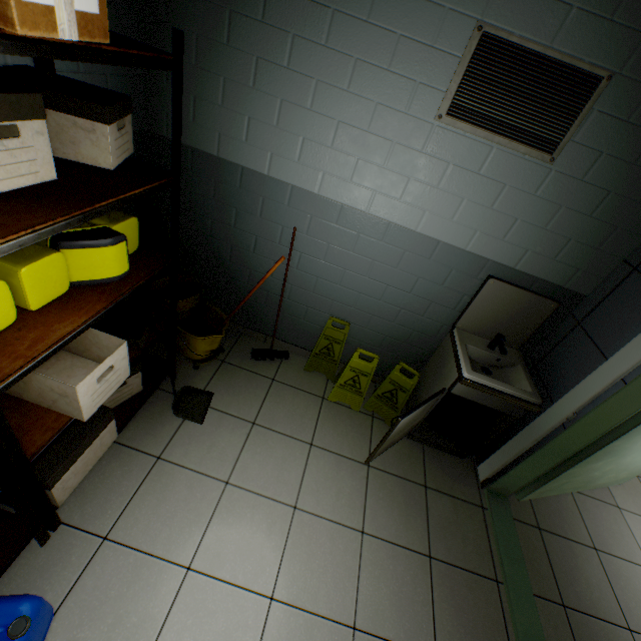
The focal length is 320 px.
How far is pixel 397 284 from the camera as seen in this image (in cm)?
270

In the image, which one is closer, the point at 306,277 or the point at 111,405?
the point at 111,405

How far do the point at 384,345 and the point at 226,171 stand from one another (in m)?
2.02

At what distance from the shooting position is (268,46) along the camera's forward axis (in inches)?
77.6

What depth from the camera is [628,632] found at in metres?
2.23

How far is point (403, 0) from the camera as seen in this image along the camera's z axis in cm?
174

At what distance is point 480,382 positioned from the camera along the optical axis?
2.31m

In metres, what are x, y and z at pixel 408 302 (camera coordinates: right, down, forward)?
(0.76, -0.15, 2.78)

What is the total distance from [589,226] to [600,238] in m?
0.13

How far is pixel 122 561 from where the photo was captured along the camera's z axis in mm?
1758

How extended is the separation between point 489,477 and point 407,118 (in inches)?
113

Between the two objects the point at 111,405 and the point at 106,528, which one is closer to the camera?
the point at 106,528

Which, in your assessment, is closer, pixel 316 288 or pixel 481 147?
pixel 481 147

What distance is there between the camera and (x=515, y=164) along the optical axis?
2059 millimetres

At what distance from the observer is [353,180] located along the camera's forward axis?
2309mm

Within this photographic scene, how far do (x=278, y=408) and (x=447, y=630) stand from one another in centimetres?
180

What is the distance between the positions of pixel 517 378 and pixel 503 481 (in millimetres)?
879

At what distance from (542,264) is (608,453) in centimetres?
146

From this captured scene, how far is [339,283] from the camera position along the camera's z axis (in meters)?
2.81

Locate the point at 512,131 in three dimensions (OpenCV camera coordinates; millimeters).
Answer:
(1171, -1153, 1957)

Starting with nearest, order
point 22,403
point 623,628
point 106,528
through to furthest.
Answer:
point 22,403, point 106,528, point 623,628

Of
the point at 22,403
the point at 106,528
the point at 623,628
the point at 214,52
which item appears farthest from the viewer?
the point at 623,628

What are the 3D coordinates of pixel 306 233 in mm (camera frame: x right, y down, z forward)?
(-110, -705, 2607)
